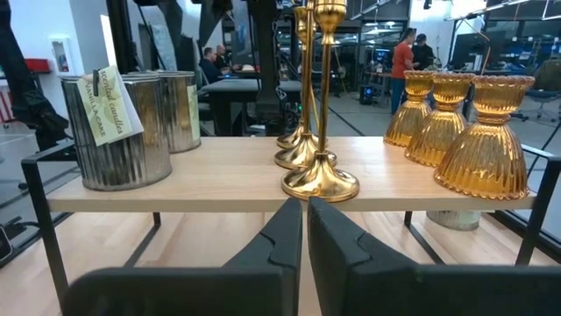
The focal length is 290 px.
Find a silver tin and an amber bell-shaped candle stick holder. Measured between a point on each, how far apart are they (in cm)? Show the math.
Silver tin: pixel (124, 165), depth ~ 23.5 cm
Amber bell-shaped candle stick holder: pixel (479, 170), depth ~ 23.5 cm
Gap in the image plane ~ 29.6 cm
Depth gap = 23.5 - 23.5 = 0.0 cm
Distance = sqrt(gap in the image plane**2 + depth gap**2) = sqrt(29.6**2 + 0.0**2) = 29.6 cm
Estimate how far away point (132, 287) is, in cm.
3.5
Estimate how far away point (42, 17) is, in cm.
414.1
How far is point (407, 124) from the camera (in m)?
0.364
